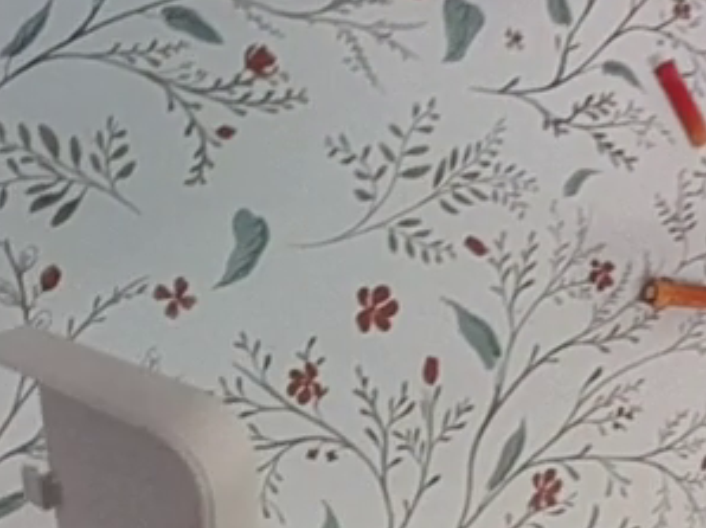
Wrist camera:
measured depth of pixel column 335, row 266 = 27 cm
Distance (pixel column 432, row 507, pixel column 335, row 266) = 9 cm
pixel column 432, row 507 depth from viewpoint = 27 cm
range to pixel column 249, row 254 = 26 cm
true distance pixel column 249, row 254 to pixel column 382, row 155 = 6 cm
z offset pixel column 434, row 410 from pixel column 29, row 17 = 4 cm
